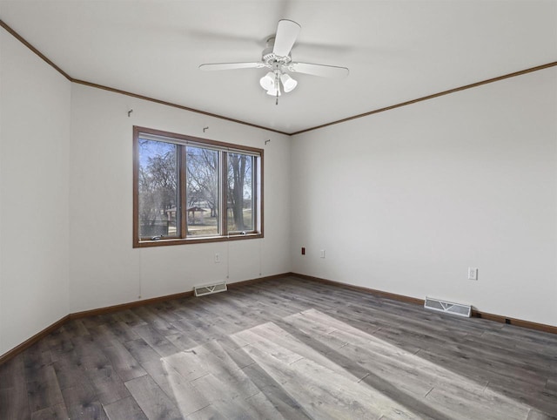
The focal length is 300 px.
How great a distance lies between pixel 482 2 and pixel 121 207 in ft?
12.5

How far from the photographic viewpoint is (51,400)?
1.84 m

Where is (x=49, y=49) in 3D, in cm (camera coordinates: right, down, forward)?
(-200, -140, 259)

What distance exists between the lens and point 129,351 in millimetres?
2482

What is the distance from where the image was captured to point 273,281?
4.96 metres

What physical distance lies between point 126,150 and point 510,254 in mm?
4397

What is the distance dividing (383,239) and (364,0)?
2.95 meters

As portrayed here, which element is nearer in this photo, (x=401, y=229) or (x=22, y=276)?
(x=22, y=276)

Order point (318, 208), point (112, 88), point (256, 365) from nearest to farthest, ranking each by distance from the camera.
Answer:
point (256, 365), point (112, 88), point (318, 208)

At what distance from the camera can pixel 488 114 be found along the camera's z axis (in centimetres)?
323

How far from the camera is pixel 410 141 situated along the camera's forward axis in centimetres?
389

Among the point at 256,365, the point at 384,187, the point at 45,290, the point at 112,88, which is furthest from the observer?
the point at 384,187

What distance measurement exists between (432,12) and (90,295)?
4.12m

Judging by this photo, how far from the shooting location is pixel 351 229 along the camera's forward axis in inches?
179

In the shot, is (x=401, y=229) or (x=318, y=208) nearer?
(x=401, y=229)

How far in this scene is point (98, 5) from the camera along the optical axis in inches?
80.6

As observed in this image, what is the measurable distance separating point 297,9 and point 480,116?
8.05 feet

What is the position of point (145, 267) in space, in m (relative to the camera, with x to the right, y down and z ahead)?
(-1.65, 0.71, 3.71)

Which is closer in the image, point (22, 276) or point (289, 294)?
point (22, 276)

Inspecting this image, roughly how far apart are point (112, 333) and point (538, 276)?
4.17 m

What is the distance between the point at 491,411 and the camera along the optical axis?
1.74 metres

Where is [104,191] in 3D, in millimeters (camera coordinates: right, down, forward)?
(-1983, -213, 3385)

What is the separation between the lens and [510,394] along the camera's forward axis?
6.24 ft
